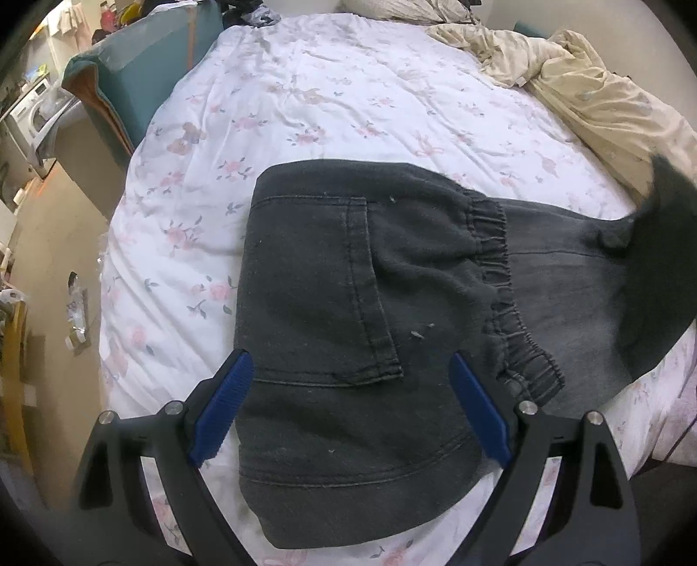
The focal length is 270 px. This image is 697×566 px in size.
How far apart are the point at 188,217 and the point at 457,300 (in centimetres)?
27.6

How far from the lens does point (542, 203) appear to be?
30.8 centimetres

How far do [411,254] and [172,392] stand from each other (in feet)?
0.735

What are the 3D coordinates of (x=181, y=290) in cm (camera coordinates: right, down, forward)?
(-15.7, 1.1, 21.4)

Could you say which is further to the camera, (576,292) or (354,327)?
(576,292)

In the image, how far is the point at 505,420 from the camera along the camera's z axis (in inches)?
2.40

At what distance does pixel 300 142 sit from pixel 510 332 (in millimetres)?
324

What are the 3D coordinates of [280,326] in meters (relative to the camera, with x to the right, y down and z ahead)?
(-0.045, 0.031, 0.171)

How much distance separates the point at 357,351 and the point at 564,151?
61.1 cm

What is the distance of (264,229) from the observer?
0.194 metres

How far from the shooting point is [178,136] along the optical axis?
30.1cm

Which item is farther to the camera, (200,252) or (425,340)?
(200,252)

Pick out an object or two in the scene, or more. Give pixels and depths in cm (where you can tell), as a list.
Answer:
- bed (349, 100): 37.1 cm
- rumpled cream blanket (610, 100)
- gathered elastic waistband (501, 279): 19.8 cm
- dark grey pants (362, 314): 17.0 cm
- stitched back pocket (314, 288): 17.5 cm

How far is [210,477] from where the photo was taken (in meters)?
0.147

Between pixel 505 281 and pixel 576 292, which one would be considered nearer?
pixel 505 281

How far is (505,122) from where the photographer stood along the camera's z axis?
39.6 cm

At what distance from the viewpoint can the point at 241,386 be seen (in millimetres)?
97

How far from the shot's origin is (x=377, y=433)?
0.514 feet
